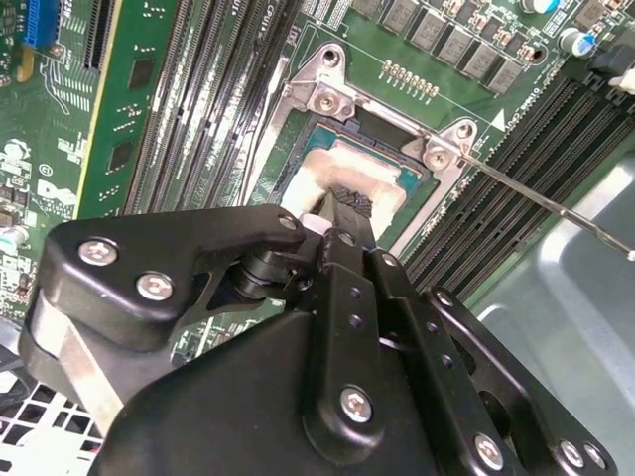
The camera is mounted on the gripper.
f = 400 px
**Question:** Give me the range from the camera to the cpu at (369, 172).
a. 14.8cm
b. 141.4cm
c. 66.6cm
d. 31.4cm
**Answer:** a. 14.8cm

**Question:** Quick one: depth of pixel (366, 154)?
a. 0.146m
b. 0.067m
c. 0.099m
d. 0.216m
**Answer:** a. 0.146m

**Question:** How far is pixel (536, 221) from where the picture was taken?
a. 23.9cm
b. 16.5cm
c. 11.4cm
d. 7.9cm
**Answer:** b. 16.5cm

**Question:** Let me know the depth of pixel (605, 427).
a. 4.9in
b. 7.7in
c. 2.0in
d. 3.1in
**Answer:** a. 4.9in

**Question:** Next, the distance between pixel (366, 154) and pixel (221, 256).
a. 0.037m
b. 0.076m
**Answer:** b. 0.076m

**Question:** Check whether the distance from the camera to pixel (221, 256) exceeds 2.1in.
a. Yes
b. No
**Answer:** a. Yes

